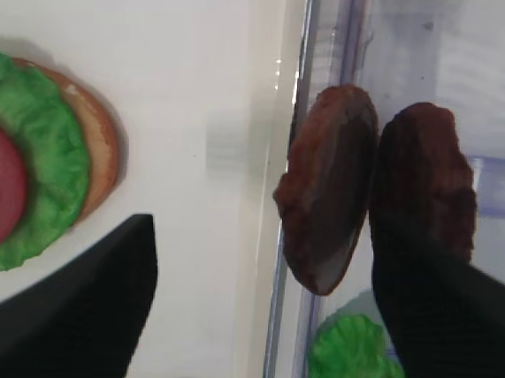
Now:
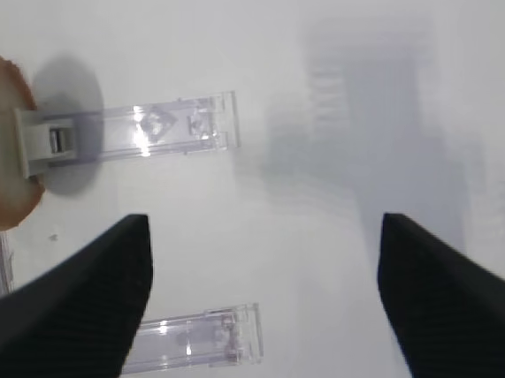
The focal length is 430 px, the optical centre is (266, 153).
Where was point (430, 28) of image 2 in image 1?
out of view
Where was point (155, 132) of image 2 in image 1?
out of view
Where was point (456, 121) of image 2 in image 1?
out of view
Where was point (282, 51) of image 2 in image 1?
out of view
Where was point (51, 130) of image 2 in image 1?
out of view
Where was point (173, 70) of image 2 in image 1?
out of view
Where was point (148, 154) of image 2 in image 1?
out of view
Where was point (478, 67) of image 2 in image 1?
out of view
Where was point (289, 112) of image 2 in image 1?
out of view
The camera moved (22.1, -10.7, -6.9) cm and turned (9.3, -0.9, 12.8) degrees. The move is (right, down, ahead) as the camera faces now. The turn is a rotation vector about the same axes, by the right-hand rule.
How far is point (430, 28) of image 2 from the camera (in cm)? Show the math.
Same point in image 1: out of view, so can't triangulate
Estimated depth ≈ 28.4 cm
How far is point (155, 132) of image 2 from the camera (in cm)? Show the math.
Same point in image 1: out of view, so can't triangulate
Estimated depth ≈ 28.9 cm
